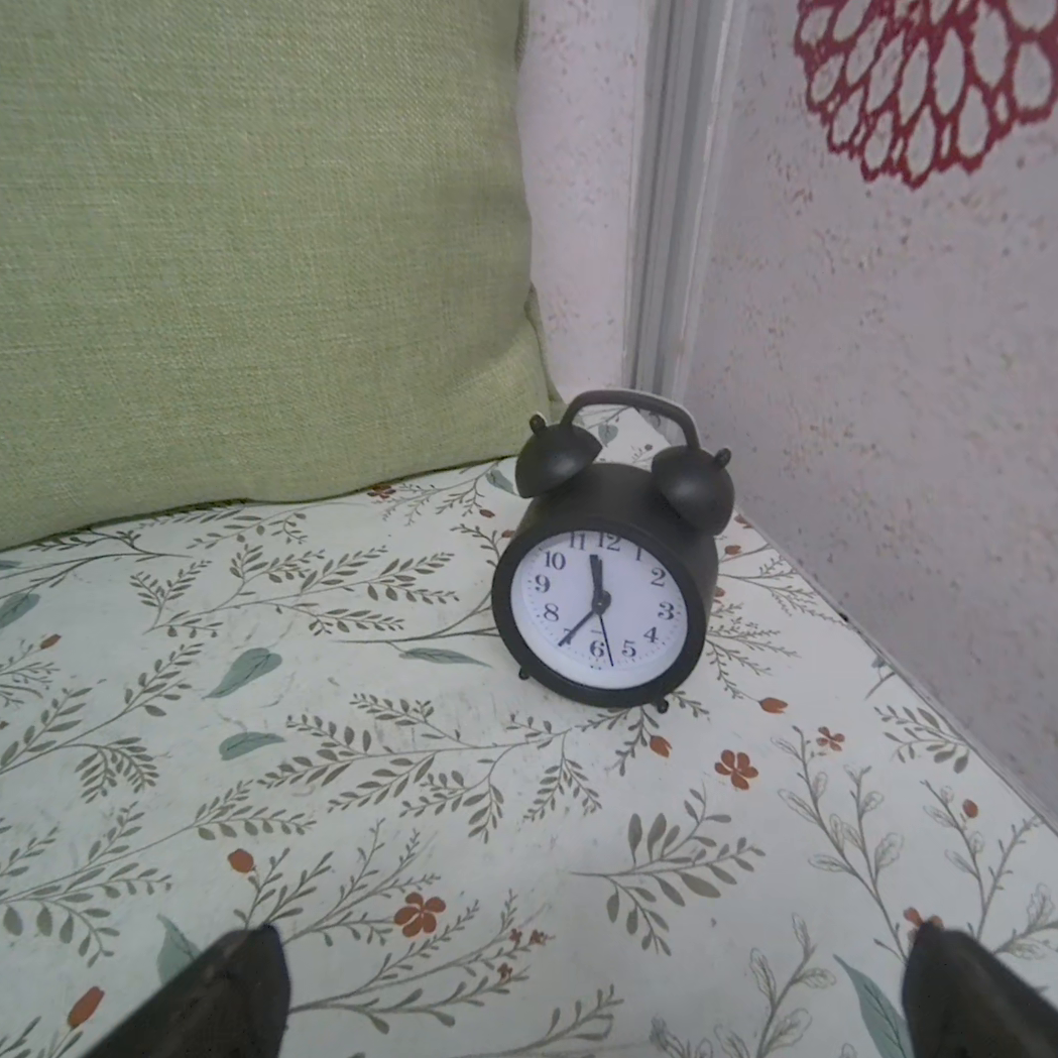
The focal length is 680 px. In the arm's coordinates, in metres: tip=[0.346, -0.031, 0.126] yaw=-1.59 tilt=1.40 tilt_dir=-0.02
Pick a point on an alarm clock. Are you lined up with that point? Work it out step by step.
Alarm clock: pixel (604, 604)
Where the gripper would land, going straight down: below the picture
Gap right in the picture ≈ 0.005 m
Gap up in the picture ≈ 0.166 m
Picture right, in the arm's axes = (cos(yaw), sin(yaw)) = (cos(-1.59), sin(-1.59)) = (-0.019, -1.000)
Picture up, in the arm's axes = (-sin(yaw), cos(yaw)) = (1.000, -0.019)
Move = gap right · picture right + gap up · picture up = 0.005 · (-0.019, -1.000) + 0.166 · (1.000, -0.019) = (0.166, -0.008) m
Goal = tip + move = (0.346, -0.031) + (0.166, -0.008) = (0.512, -0.039) m
Length of the move = √(0.166² + (-0.008)²) = 0.166 m
Lined up (within 0.02 m)? 0.166 ≥ 0.02, so no
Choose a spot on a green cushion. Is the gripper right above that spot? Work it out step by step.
Green cushion: pixel (86, 257)
Where the gripper would land, going straight down: below the picture
Gap right in the picture ≈ -0.215 m
Gap up in the picture ≈ 0.251 m
Picture right, in the arm's axes = (cos(yaw), sin(yaw)) = (cos(-1.59), sin(-1.59)) = (-0.019, -1.000)
Picture up, in the arm's axes = (-sin(yaw), cos(yaw)) = (1.000, -0.019)
Move = gap right · picture right + gap up · picture up = -0.215 · (-0.019, -1.000) + 0.251 · (1.000, -0.019) = (0.255, 0.210) m
Goal = tip + move = (0.346, -0.031) + (0.255, 0.210) = (0.601, 0.179) m
Length of the move = √(0.255² + 0.210²) = 0.330 m
Lined up (within 0.02 m)? 0.330 ≥ 0.02, so no
